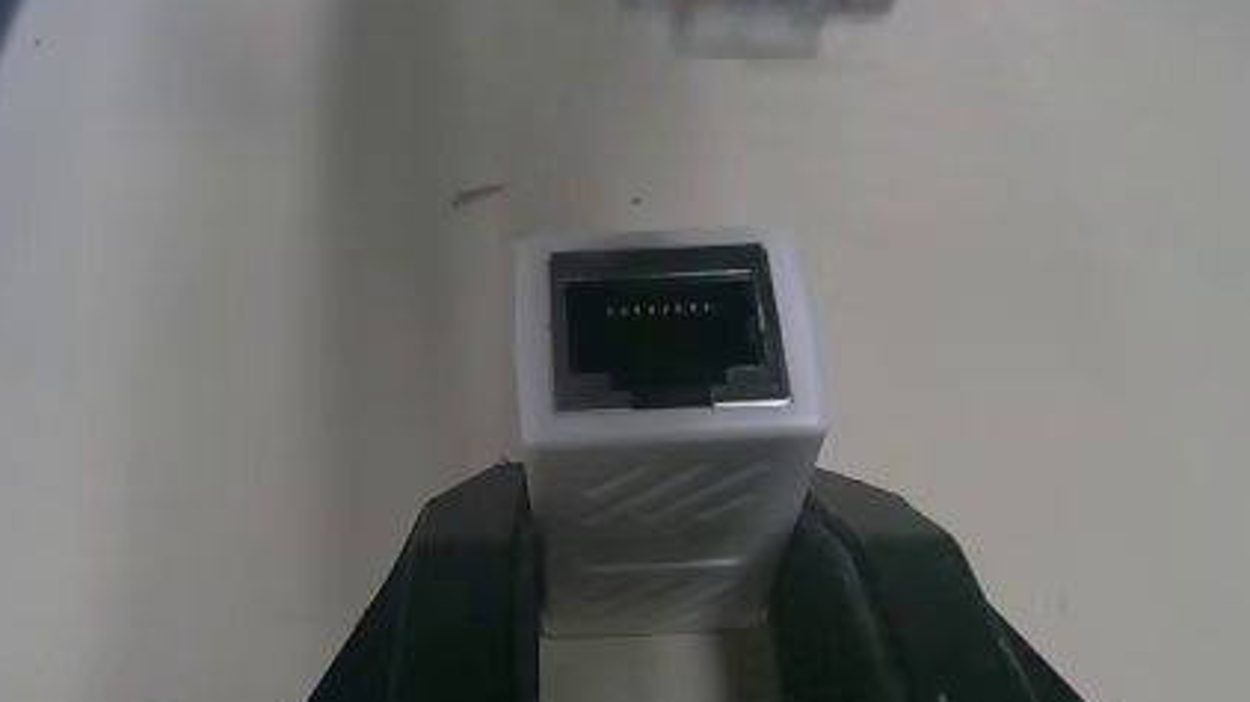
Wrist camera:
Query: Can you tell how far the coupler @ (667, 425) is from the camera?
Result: 79 mm from the camera.
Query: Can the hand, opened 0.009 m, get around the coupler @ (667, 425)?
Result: no
